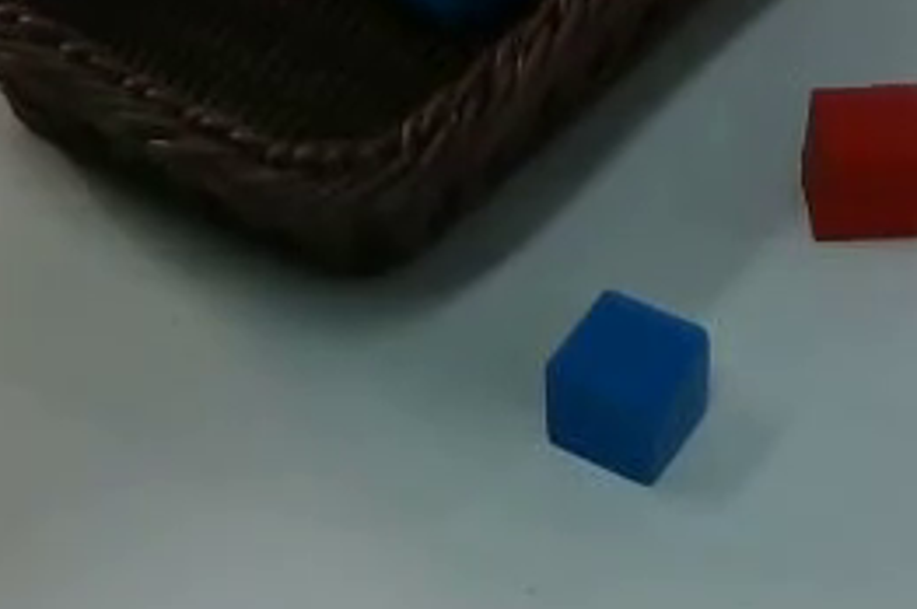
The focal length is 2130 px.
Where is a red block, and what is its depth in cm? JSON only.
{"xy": [876, 138], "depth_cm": 53.6}
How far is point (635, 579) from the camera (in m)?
0.482
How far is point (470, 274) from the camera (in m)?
0.550
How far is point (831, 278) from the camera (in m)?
0.543
